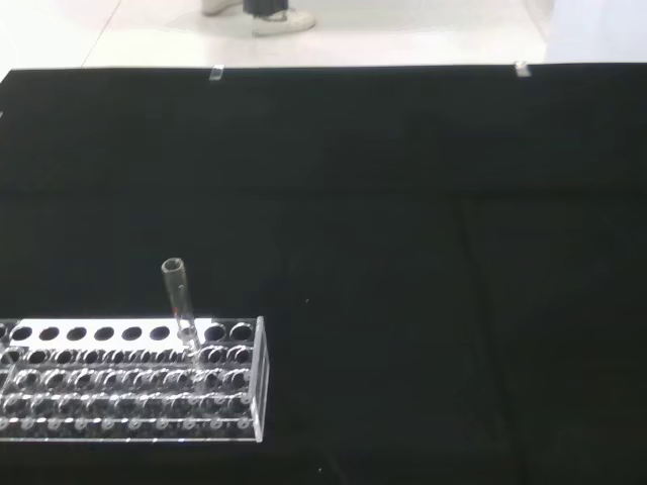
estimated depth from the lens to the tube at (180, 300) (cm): 50.1
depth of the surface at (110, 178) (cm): 81.0
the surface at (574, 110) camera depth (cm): 94.2
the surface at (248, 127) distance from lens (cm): 90.2
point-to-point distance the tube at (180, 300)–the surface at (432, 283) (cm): 29.4
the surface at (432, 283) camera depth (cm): 67.8
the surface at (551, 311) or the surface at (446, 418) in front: surface at (446, 418)
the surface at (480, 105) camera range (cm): 95.3
